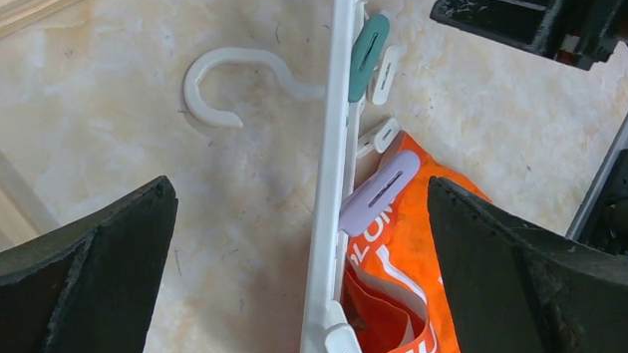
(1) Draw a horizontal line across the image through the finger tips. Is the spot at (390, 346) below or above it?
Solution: In the image, the spot at (390, 346) is below the finger tips.
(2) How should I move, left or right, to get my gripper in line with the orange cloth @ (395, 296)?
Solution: Right, as far as I can tell.
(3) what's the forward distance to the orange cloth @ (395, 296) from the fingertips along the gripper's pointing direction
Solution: Approximately 0.8 centimeters.
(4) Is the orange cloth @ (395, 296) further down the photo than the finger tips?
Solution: Yes.
